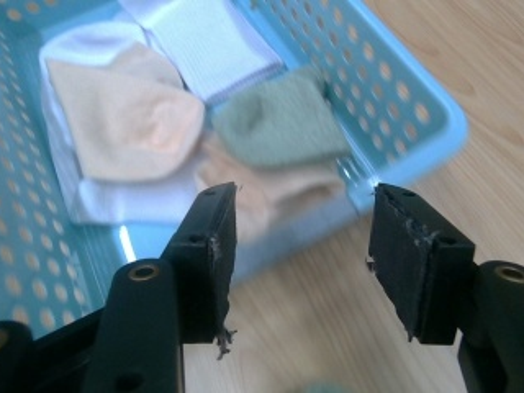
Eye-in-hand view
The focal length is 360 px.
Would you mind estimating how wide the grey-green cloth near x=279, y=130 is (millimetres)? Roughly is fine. 67 millimeters
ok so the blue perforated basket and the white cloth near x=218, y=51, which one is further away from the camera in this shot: the white cloth
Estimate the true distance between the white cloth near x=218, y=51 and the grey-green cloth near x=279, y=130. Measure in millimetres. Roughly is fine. 103 millimeters
